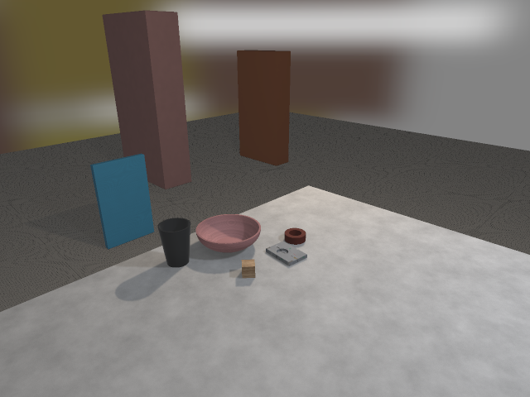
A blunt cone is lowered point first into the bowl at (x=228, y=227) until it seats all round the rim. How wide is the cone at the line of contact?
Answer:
0.150m
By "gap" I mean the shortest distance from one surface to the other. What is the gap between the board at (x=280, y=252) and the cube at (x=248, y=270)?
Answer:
0.070m
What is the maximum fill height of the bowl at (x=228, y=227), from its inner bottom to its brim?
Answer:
0.046m
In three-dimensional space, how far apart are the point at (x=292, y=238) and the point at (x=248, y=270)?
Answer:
0.178m
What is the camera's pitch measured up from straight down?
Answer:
67°
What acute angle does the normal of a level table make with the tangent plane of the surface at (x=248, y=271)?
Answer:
0°
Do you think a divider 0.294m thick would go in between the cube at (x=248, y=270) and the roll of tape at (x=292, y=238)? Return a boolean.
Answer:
False
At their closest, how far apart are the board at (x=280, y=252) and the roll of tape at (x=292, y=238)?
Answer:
0.013m
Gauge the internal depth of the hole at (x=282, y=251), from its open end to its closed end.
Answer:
0.005m
